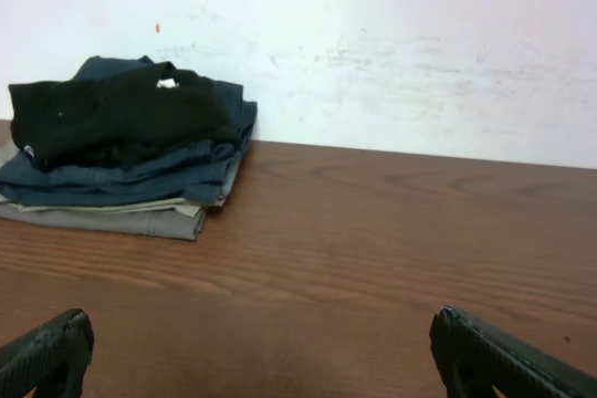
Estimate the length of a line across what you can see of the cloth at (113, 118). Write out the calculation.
Actual span ≈ 22.3 cm
Edge pixels: (12, 133), (218, 103)
Span in the image = √((218 - 12)² + (133 - 103)²) = 208 px
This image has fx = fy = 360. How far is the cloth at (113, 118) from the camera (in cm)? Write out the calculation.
Depth = focal length · actual span / span in the image = 360 · 22.3 / 208 = 38.6 cm
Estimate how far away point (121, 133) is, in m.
0.38
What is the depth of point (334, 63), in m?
0.54
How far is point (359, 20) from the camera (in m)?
0.51
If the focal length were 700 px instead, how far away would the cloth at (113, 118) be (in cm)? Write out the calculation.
Depth = focal length · actual span / span in the image = 700 · 22.3 / 208 = 75.0 cm
